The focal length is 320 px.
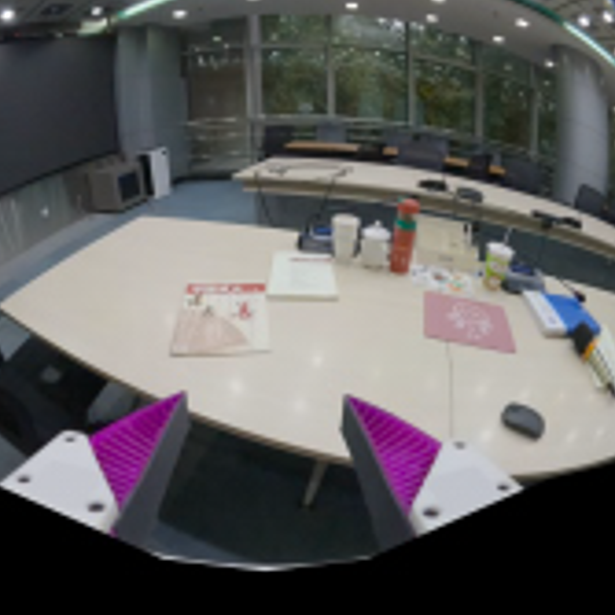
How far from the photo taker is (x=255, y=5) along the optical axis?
9.623ft

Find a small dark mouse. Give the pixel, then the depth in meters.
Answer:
[521, 421], 0.471 meters

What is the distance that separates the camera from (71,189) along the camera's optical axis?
3.30 m

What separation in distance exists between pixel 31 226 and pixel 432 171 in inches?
181.70

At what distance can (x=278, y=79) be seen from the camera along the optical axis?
4373 mm

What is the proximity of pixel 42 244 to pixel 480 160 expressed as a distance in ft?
17.03

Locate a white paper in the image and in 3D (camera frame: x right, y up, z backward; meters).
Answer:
(303, 274), at (-0.009, 0.095, -0.925)

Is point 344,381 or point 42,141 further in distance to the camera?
point 42,141

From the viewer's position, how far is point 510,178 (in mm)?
2975

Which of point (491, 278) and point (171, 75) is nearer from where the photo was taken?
point (491, 278)

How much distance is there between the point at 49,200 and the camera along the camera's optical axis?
9.809ft

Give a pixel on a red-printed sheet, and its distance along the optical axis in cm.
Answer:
[219,318], 74.8 cm

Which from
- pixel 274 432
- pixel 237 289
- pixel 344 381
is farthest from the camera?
pixel 237 289

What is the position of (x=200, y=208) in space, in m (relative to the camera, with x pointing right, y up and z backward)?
(-1.320, 1.239, -3.739)

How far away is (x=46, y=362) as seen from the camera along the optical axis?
92.5 cm

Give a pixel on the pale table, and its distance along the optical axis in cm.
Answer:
[241, 384], 58.9 cm

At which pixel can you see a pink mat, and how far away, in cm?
[469,322], 76.5 cm

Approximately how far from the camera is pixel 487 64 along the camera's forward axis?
3.56m

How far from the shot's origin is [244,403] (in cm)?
55.4

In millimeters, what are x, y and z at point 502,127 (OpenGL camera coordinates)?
(3564, 2970, -4144)

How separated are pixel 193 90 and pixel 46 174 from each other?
10.253 ft

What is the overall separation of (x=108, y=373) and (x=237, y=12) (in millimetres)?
5263
